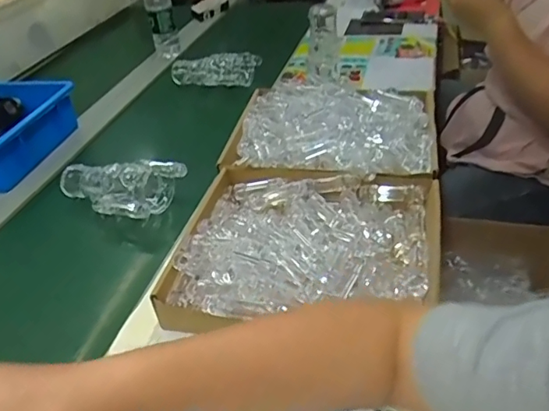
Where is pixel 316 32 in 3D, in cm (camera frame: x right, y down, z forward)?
(8.1, -33.5, 99.9)

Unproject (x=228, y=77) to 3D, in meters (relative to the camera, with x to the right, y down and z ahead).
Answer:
(-0.105, -0.291, 1.174)

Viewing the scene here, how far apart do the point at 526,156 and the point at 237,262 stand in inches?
24.28

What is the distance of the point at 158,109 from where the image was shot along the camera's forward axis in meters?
1.337

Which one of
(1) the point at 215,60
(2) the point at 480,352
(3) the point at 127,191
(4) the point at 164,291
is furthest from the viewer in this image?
(1) the point at 215,60

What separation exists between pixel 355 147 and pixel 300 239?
21.8cm

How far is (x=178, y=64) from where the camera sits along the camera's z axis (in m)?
1.236

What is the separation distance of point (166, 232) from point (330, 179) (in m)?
0.277

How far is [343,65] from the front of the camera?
1257mm

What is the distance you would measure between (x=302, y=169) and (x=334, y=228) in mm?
127

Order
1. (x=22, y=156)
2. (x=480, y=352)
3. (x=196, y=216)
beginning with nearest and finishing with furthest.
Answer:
(x=480, y=352), (x=196, y=216), (x=22, y=156)

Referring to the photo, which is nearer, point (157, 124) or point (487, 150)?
point (487, 150)

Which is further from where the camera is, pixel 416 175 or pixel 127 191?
pixel 127 191

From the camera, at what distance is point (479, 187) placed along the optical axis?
3.069 feet

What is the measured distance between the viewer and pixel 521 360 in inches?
11.68

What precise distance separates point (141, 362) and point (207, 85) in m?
0.965

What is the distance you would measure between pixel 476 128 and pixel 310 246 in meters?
0.574

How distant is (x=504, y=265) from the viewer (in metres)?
0.830

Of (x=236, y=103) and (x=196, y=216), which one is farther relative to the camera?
(x=236, y=103)

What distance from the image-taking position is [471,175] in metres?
0.979

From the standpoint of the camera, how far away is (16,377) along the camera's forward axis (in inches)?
11.74

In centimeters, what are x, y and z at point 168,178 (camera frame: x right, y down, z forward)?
(-17.0, -4.3, 83.1)

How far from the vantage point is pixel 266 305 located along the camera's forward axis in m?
0.544
